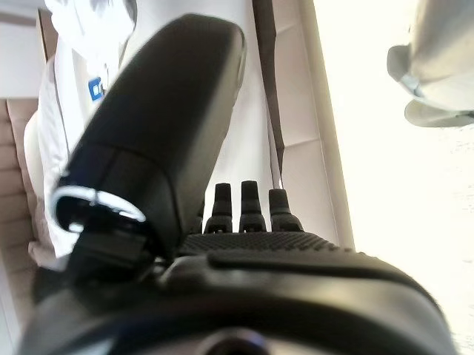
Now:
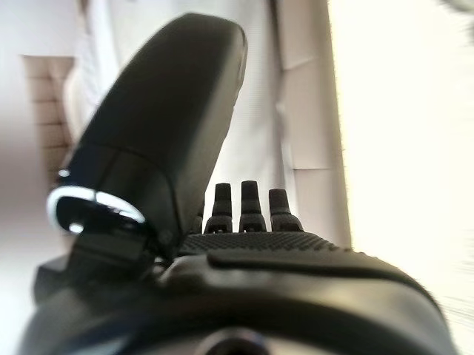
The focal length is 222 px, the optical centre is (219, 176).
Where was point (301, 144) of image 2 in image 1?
[315, 221]
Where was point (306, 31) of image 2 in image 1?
[311, 102]
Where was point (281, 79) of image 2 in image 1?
[285, 150]
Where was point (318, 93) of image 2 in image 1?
[328, 166]
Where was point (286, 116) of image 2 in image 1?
[295, 189]
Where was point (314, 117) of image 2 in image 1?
[327, 192]
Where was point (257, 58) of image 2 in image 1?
[261, 132]
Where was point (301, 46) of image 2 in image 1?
[305, 117]
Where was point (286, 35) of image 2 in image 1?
[288, 106]
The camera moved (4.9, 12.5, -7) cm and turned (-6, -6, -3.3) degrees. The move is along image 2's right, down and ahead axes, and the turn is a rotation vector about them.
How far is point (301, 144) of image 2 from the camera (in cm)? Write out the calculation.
In image 1: (315, 221)
Lens distortion: small
Without the rotation = (315, 221) rotated by (6, 6, 3.3) degrees = (340, 205)
Disparity in y = 205 - 144 = 61 px
Pixels from centre = 205 - 176 = 29 px
Depth = (focal length · move down - pixels from centre · move ahead) / disparity = (222 · 12.5 - 29 · (-7)) / 61 = (2775 - (-203)) / 61 = 2978 / 61 = 48.8 cm
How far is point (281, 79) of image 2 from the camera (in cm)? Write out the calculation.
In image 1: (285, 150)
Lens distortion: small
Without the rotation = (285, 150) rotated by (6, 6, 3.3) degrees = (315, 129)
Disparity in y = 129 - 79 = 50 px
Pixels from centre = 129 - 176 = -47 px
Depth = (focal length · move down - pixels from centre · move ahead) / disparity = (222 · 12.5 - (-47) · (-7)) / 50 = (2775 - 329) / 50 = 2446 / 50 = 48.9 cm
